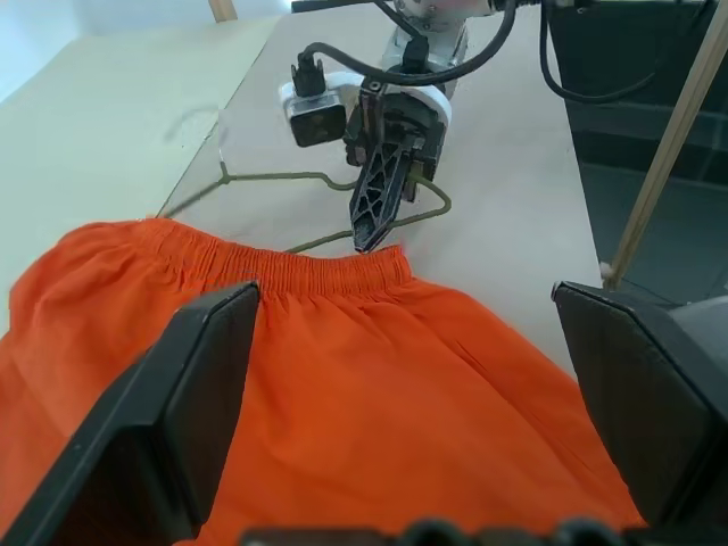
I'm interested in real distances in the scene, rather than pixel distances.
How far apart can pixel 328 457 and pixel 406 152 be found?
0.200 metres

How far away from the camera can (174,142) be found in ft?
1.764

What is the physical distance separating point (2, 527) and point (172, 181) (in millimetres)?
338

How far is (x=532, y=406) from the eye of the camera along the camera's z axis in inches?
10.26

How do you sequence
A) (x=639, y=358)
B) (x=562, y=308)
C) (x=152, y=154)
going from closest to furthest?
(x=639, y=358), (x=562, y=308), (x=152, y=154)

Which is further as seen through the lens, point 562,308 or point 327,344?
point 327,344

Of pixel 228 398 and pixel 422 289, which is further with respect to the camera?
pixel 422 289

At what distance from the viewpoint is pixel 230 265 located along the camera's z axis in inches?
13.61

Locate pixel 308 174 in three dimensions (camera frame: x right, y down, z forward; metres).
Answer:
(-0.055, -0.096, 0.443)

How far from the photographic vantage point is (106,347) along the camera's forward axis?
0.301 m

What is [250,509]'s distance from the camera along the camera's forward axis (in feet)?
0.812

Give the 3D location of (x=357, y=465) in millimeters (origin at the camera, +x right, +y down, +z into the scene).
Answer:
(-4, 112, 258)

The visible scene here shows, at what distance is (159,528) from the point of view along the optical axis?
6.6cm

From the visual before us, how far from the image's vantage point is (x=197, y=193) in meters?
0.464

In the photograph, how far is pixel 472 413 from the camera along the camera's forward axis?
0.871 ft

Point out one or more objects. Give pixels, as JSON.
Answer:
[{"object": "wire hanger", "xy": [273, 175]}]

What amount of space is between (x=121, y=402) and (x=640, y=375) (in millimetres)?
79

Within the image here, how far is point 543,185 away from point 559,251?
2.92 inches
